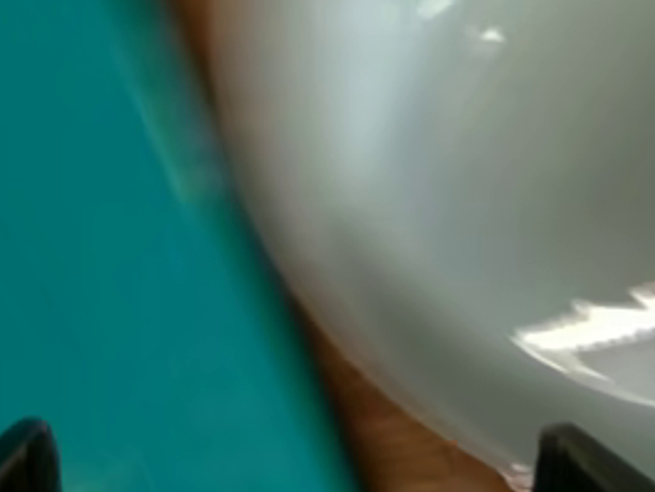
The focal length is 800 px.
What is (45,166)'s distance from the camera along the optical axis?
0.673 ft

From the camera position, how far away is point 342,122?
0.175 meters

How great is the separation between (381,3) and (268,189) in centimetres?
5.2

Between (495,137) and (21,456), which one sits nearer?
(21,456)

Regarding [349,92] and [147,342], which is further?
[147,342]

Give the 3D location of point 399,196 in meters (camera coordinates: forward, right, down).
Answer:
(0.178, 0.016, -0.011)

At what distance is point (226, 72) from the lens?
179 mm

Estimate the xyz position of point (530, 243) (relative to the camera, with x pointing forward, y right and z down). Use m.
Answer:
(0.174, 0.043, -0.001)

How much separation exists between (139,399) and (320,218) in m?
0.084

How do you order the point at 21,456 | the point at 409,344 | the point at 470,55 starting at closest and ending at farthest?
1. the point at 21,456
2. the point at 470,55
3. the point at 409,344

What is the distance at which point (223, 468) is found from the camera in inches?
9.12

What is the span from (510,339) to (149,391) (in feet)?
0.337

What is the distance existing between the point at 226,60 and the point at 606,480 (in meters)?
0.127

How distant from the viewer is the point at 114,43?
0.184 m

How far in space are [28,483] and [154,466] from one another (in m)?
0.160

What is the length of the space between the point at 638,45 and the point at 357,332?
0.300 feet

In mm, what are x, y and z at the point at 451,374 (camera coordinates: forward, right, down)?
(195, 29, 30)

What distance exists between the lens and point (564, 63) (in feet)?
0.511

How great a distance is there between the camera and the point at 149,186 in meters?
0.198

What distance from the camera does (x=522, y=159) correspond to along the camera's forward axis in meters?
0.167

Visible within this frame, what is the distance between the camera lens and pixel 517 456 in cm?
19.9

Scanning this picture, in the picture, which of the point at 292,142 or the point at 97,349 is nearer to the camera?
the point at 292,142

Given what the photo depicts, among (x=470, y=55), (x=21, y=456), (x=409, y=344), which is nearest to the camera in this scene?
(x=21, y=456)
